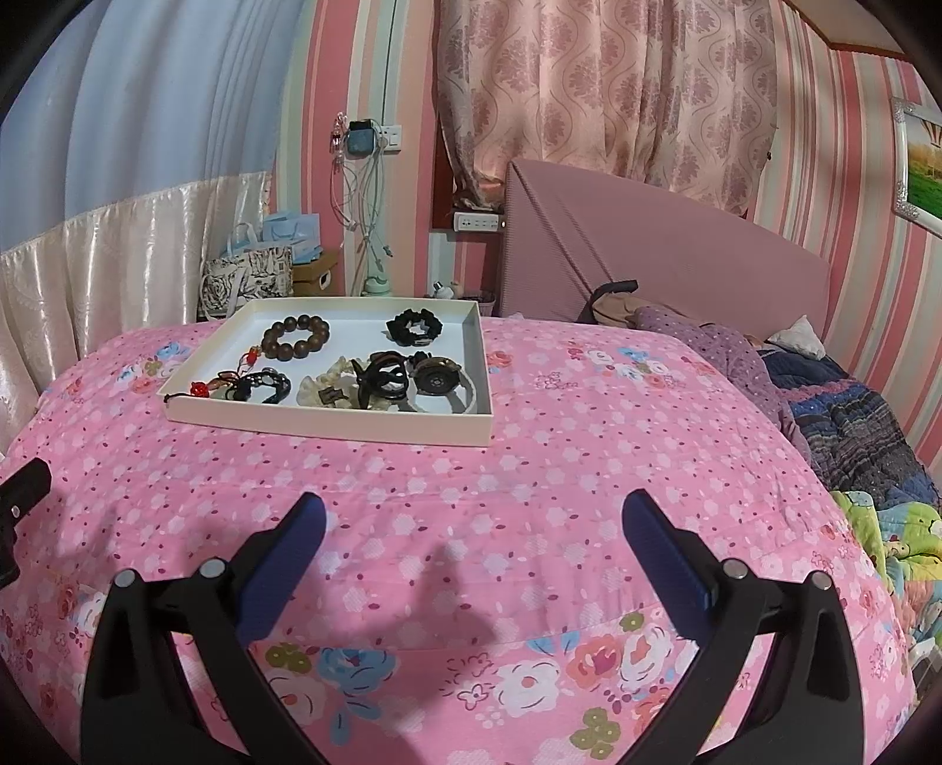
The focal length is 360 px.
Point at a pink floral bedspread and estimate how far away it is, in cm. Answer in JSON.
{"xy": [476, 612], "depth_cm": 17.9}
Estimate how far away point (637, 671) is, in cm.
14.0
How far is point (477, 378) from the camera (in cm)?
36.9
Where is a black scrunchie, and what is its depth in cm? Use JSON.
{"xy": [400, 328], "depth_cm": 43.6}
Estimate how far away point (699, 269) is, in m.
1.157
